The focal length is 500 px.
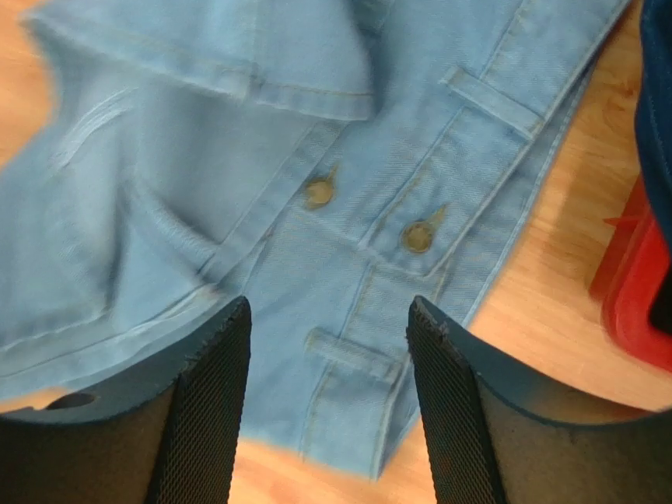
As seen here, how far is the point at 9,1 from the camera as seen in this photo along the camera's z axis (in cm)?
30.8

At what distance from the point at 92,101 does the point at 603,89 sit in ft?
0.977

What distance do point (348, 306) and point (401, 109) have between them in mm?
117

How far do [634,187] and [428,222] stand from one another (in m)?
0.112

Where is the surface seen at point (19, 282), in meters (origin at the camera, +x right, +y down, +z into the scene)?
(-0.199, 0.019, 0.312)

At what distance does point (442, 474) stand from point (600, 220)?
0.725 ft

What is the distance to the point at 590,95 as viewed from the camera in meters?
0.273

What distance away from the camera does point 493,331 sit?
28.4 centimetres

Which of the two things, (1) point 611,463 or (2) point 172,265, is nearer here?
(1) point 611,463

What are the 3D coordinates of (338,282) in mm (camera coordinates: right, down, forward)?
(2, 18, 292)

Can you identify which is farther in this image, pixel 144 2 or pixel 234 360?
pixel 144 2

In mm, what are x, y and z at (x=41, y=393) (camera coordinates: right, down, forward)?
(-184, 88, 312)

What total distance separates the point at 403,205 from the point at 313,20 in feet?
0.373

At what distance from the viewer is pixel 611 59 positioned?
0.271 m

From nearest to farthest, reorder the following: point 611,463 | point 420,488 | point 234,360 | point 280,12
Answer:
point 611,463 → point 234,360 → point 280,12 → point 420,488

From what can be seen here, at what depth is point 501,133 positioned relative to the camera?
0.914 ft

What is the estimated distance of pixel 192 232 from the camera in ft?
0.986

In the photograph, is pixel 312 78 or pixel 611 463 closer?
pixel 611 463

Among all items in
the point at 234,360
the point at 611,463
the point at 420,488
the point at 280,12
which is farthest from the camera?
the point at 420,488

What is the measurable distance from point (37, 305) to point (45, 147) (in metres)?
0.099

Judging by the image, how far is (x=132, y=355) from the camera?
304 mm

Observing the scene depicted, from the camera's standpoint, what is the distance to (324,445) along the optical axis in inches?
11.67

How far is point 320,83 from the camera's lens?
27.7cm
